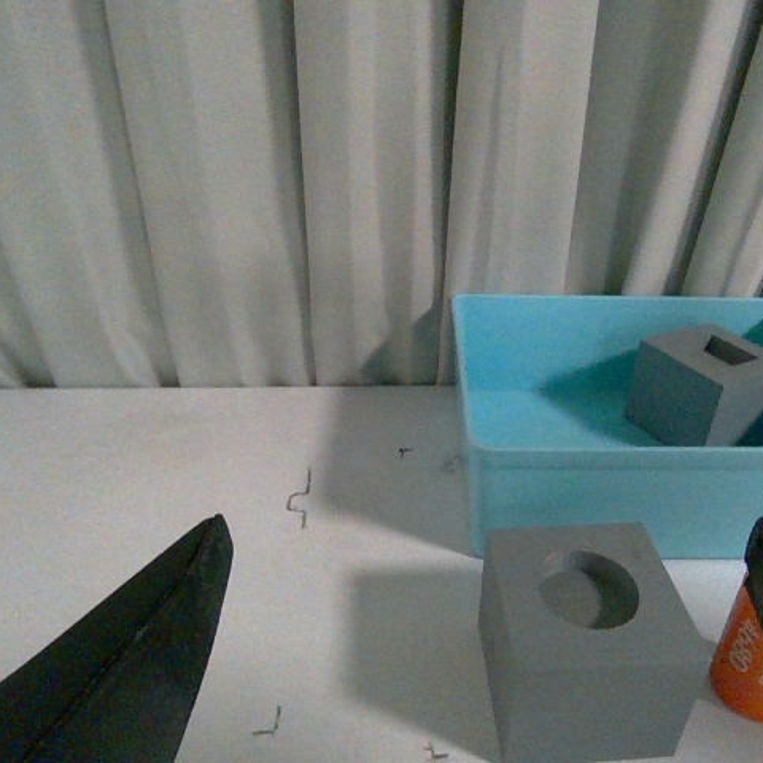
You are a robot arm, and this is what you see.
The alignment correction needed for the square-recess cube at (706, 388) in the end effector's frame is 22 cm to the right and 18 cm down.
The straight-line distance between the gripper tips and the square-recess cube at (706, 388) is 45 cm.
